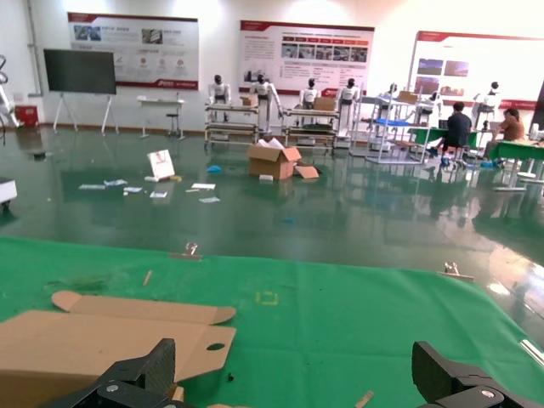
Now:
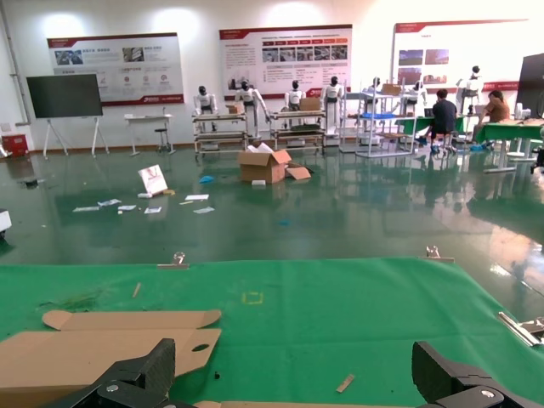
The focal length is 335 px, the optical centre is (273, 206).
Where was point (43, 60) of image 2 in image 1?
[62, 34]
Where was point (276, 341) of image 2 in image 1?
[292, 346]
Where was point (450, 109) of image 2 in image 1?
[465, 122]
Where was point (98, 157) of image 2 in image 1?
[107, 136]
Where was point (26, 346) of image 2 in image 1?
[35, 326]
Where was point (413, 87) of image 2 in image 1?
[430, 97]
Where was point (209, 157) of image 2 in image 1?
[218, 147]
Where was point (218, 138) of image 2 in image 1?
[228, 128]
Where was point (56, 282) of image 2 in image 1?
[65, 261]
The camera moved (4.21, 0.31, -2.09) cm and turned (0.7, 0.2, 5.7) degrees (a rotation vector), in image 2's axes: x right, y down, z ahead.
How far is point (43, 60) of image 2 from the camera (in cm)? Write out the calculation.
Match in image 1: (62, 34)
Lens distortion: small
With the camera's turn undone = (62, 34) rotated by (-0.7, -0.2, -5.7) degrees = (46, 60)
Disparity in x = 46 − 43 = 3 px, too small to triangulate
Estimated depth ≈ 576.8 cm
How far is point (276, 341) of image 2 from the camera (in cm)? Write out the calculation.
Match in image 1: (292, 346)
Lens distortion: small
With the camera's turn undone = (292, 346) rotated by (-0.7, -0.2, -5.7) degrees = (305, 348)
Disparity in x = 305 − 276 = 29 px
Pixels from centre = 305 − 273 = 32 px
Depth = (focal length × move right − pixels from centre × move ahead) / disparity = (335 × 4.21 − 32 × (-2.09)) / 29 = (1410.35 − (-66.88)) / 29 = 1477.23 / 29 = 50.9 cm
